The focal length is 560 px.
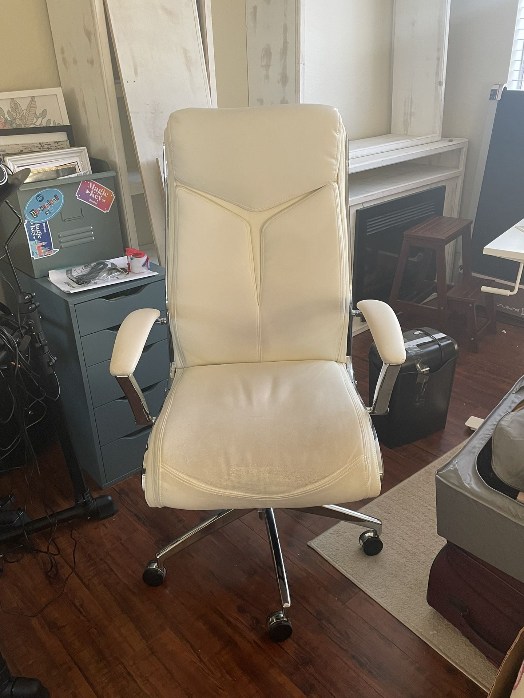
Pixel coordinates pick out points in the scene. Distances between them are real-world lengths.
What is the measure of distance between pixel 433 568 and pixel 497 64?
2571 mm

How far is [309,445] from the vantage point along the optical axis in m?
1.14

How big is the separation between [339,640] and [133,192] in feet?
4.87

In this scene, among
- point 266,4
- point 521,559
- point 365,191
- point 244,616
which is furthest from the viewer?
point 365,191

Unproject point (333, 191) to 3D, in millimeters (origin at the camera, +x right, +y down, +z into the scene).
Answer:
(182, -401, 1414)

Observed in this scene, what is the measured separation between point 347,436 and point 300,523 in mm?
630

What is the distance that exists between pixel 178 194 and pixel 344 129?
449 mm

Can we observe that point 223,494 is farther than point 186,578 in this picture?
No

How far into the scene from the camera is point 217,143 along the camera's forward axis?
4.51ft

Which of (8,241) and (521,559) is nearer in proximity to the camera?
(521,559)

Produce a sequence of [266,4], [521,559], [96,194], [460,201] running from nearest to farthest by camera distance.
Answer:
[521,559], [96,194], [266,4], [460,201]

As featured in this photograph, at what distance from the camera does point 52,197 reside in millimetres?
1661

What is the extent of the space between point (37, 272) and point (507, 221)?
2319 mm

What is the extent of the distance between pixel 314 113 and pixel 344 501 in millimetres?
931

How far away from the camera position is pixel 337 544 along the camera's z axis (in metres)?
1.59

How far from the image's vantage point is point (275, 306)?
4.81 ft

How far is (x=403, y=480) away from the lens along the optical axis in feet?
6.06

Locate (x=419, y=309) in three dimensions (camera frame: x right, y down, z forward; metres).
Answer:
(0.77, -0.19, 2.70)

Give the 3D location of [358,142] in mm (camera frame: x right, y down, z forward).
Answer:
(479, -1021, 2740)

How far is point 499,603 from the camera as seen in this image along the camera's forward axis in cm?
119

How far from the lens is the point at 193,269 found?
143 cm

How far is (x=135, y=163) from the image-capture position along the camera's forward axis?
2.18 m

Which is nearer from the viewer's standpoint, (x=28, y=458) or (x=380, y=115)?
(x=28, y=458)
